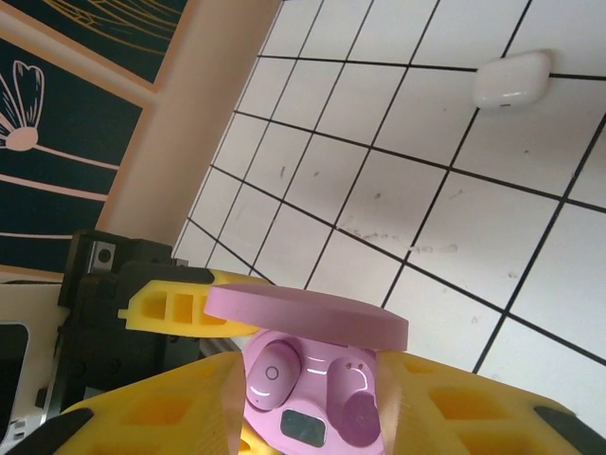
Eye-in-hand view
viewer distance to the white case at (511, 80)	0.32 m
nearest to cam (point (291, 39)|point (418, 209))	point (418, 209)
point (164, 380) vs point (170, 70) nearer	point (164, 380)
point (346, 119) camera depth	0.46 m
